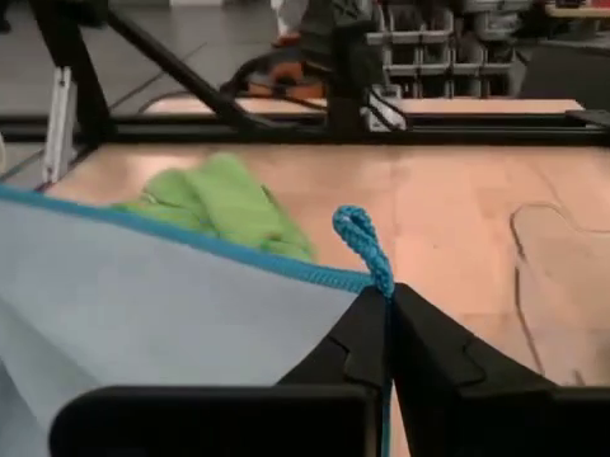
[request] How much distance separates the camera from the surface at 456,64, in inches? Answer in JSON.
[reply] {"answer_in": 83.0}
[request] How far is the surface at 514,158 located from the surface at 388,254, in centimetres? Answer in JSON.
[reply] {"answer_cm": 26.5}
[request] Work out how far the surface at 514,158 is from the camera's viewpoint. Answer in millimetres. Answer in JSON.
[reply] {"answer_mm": 515}
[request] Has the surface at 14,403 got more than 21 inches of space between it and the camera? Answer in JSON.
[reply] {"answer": false}
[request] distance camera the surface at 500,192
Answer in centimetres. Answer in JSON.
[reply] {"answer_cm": 45.3}
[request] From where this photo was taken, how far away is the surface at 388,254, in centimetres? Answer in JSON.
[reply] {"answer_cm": 38.1}
